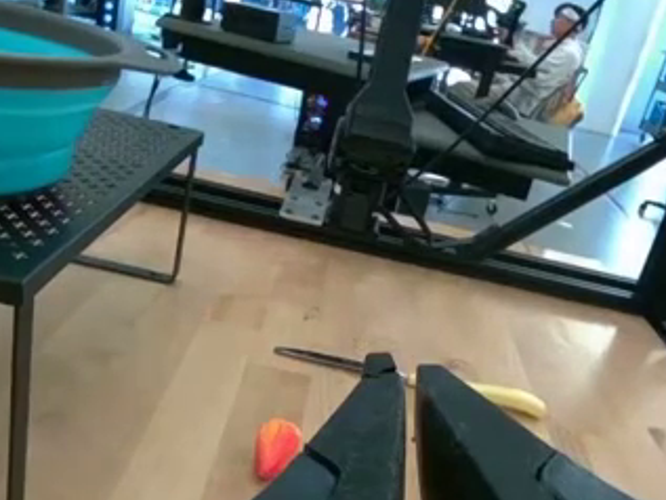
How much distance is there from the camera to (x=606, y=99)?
15.596 ft

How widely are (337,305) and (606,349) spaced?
0.28 m

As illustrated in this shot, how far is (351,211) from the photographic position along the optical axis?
0.78 meters

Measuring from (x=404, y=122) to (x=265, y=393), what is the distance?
37.2cm

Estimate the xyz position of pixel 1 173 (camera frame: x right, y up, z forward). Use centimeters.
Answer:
(-15.3, 3.5, 31.6)

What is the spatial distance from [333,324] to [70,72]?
0.35 metres

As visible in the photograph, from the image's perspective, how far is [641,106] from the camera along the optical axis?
4.67 meters

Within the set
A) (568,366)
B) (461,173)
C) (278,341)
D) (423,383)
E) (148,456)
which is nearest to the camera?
(423,383)

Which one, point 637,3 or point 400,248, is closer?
point 400,248

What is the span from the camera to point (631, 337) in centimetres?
71.9

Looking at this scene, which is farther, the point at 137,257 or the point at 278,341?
the point at 137,257

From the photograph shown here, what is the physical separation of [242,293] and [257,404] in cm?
17.0

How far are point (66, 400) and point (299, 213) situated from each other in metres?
0.41

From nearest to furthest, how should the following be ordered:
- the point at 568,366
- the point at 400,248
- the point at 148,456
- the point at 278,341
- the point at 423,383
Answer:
the point at 423,383, the point at 148,456, the point at 278,341, the point at 568,366, the point at 400,248

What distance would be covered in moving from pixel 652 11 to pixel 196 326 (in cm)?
484.8

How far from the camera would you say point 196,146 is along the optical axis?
547 millimetres

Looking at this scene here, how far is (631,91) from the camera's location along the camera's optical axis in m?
4.68

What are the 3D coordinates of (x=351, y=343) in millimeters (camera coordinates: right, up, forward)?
(16, -79, 571)

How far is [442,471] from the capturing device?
0.09 m

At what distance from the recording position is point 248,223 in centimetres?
77.7

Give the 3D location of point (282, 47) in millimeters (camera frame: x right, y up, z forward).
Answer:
(-91, 367, 1246)

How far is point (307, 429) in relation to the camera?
0.45 meters
